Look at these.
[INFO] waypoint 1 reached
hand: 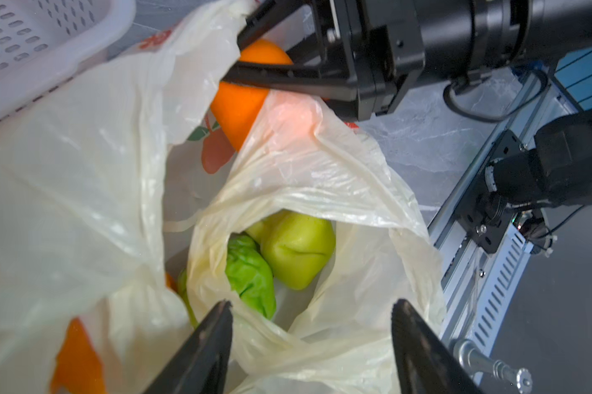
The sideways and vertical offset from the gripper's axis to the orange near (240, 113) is 3.7 centimetres left and 4.0 centimetres up.
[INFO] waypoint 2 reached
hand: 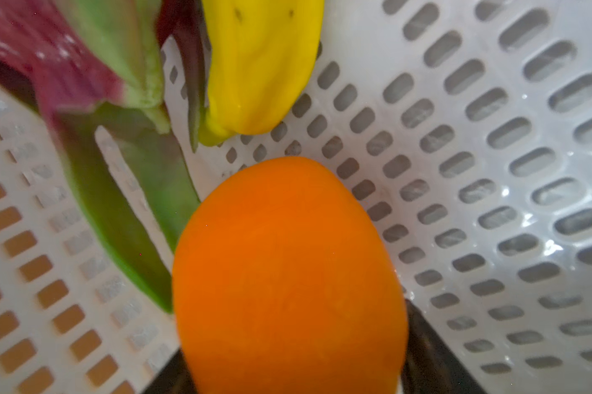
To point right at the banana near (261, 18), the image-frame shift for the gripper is up.
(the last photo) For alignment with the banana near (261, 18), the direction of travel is left.
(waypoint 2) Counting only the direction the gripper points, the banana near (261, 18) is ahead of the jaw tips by 1.4 centimetres.
